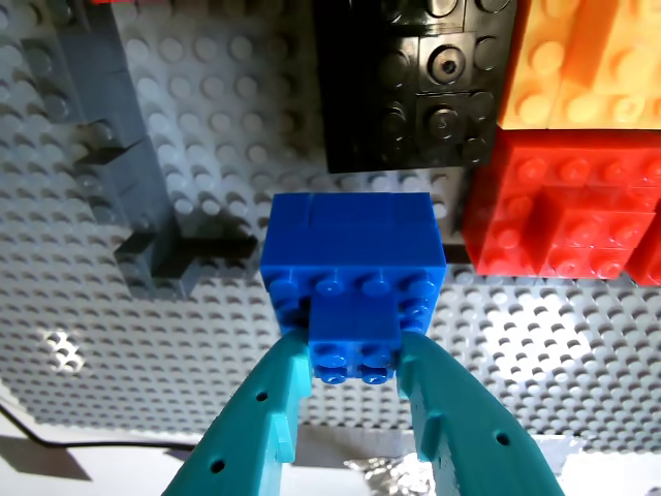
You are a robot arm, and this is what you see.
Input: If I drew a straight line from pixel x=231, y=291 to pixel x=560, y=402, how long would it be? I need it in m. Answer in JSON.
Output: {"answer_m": 0.136}
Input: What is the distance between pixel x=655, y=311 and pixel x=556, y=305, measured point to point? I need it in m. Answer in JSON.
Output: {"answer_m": 0.031}
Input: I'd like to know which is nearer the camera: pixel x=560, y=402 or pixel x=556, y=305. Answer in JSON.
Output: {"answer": "pixel x=556, y=305"}
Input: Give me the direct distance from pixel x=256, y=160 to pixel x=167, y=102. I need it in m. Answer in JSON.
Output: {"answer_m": 0.023}
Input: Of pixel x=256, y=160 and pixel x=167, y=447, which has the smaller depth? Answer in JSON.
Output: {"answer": "pixel x=256, y=160"}
